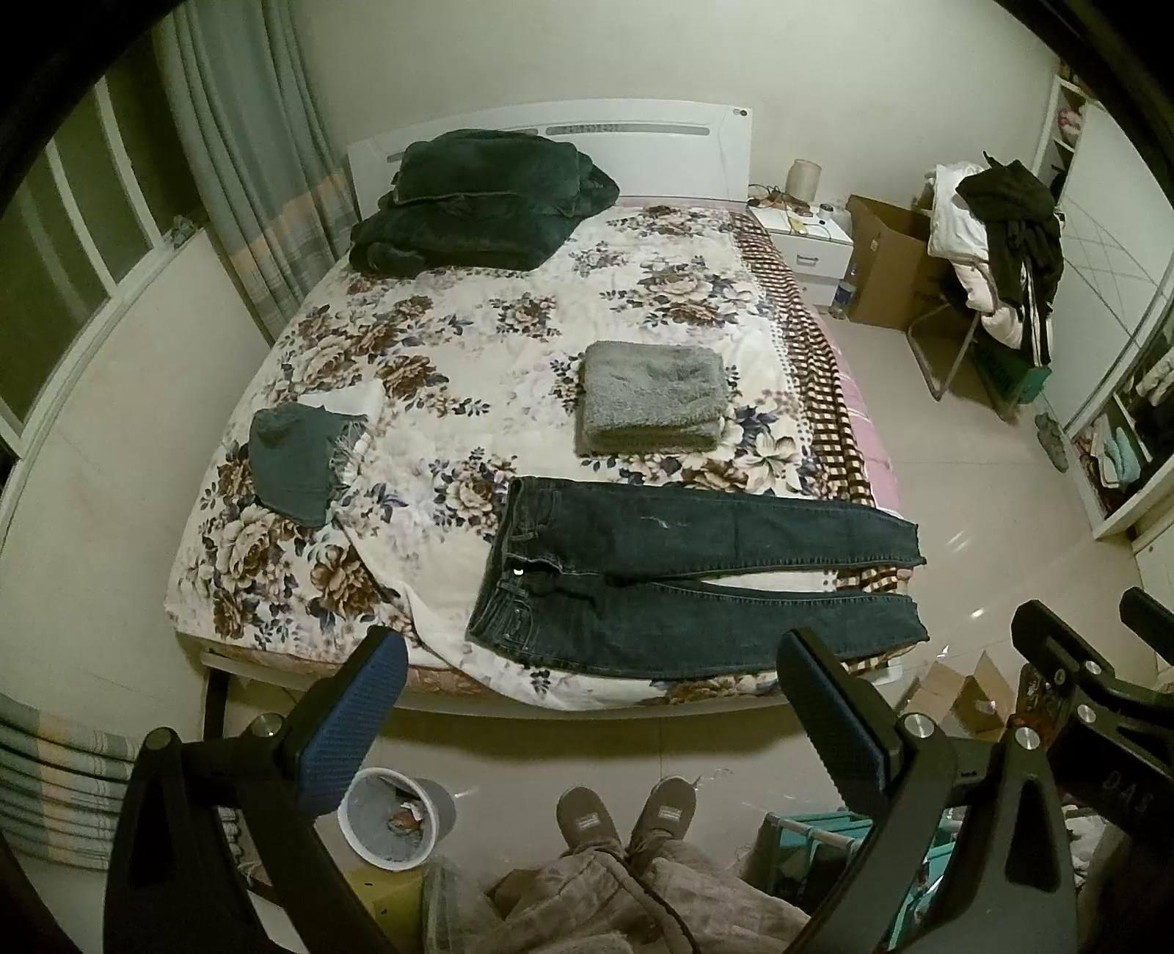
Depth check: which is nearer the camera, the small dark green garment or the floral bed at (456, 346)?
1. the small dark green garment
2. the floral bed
1
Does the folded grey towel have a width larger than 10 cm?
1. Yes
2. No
1
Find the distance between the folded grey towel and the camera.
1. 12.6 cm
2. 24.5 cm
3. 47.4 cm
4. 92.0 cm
4
